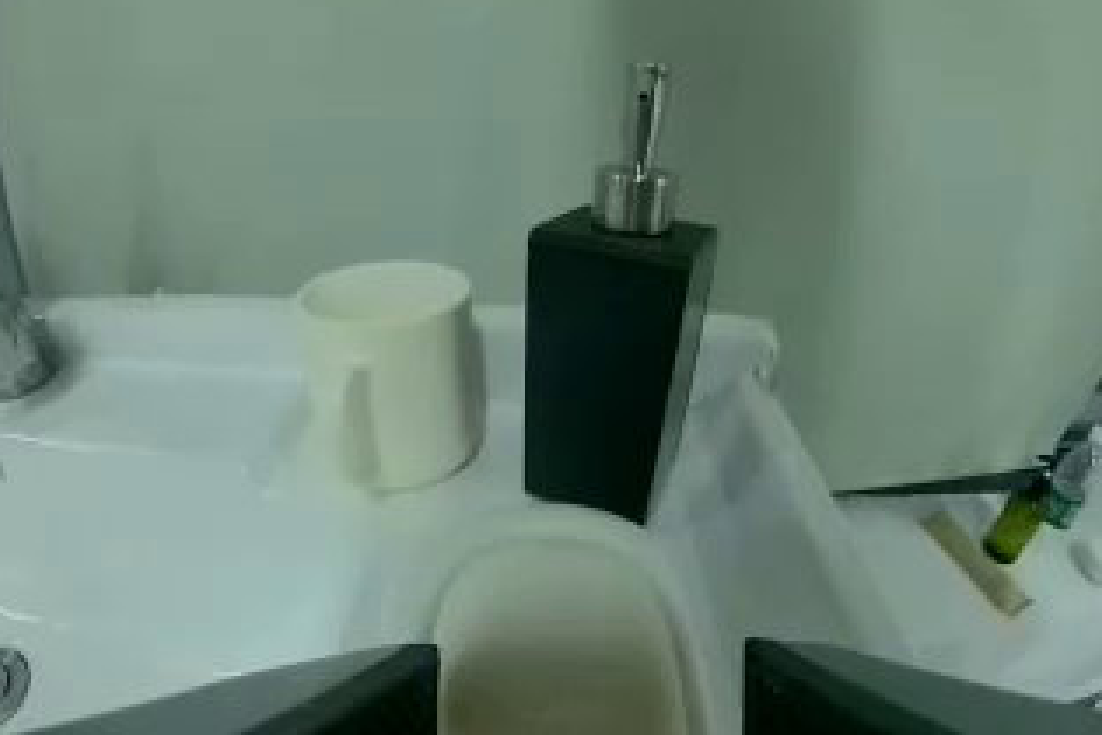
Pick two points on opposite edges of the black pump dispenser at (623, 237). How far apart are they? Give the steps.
True span: about 19.0 cm
Edge pixels: (579, 502), (652, 64)
Span in pixels = sqrt((652 - 579)^2 + (502 - 64)^2) = 444 px
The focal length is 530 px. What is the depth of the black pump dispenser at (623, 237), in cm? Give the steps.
Depth = focal length * true span / span in pixels = 530 * 19.0 / 444 = 22.7 cm
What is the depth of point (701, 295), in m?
0.22
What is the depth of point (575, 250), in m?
0.20
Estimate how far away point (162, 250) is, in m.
0.47
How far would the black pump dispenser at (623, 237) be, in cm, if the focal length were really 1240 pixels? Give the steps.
Depth = focal length * true span / span in pixels = 1240 * 19.0 / 444 = 53.1 cm
